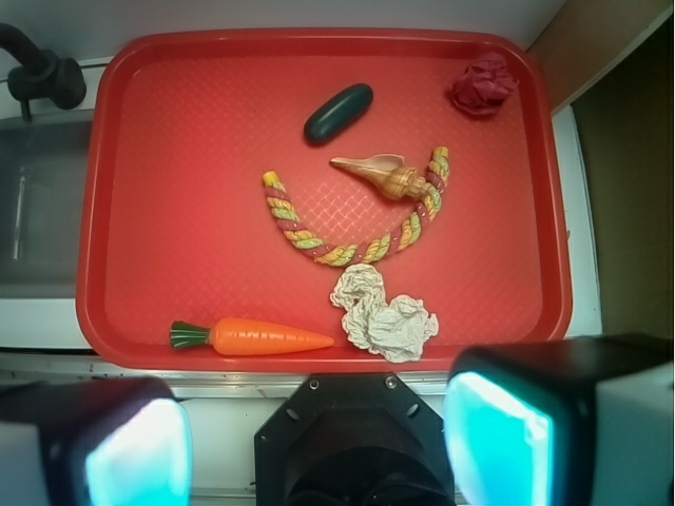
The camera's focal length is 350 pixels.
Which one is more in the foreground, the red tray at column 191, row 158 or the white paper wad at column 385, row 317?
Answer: white paper wad
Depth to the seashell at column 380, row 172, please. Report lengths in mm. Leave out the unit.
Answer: 288
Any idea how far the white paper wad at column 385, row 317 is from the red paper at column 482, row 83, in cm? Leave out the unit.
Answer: 21.2
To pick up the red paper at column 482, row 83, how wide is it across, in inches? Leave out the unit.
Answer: 2.0
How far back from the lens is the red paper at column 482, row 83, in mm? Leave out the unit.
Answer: 283
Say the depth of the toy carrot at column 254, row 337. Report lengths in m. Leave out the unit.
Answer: 0.269
